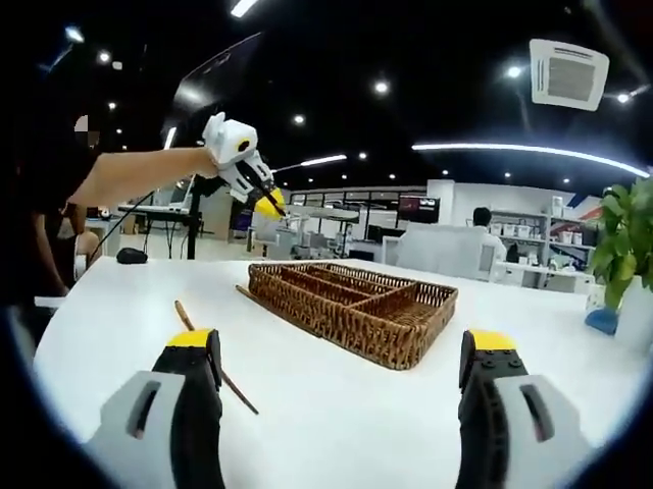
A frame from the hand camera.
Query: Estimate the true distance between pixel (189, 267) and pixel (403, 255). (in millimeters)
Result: I'd say 1037 millimeters.
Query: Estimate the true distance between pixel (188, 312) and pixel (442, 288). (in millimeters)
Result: I'd say 454 millimeters.
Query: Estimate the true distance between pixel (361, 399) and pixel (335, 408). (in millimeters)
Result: I'd say 26 millimeters.
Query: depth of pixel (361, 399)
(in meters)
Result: Its depth is about 0.145 meters.
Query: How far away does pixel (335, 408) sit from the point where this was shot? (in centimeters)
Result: It's 13.3 centimeters away.
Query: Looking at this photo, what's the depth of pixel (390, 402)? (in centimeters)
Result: That's 14.1 centimeters.
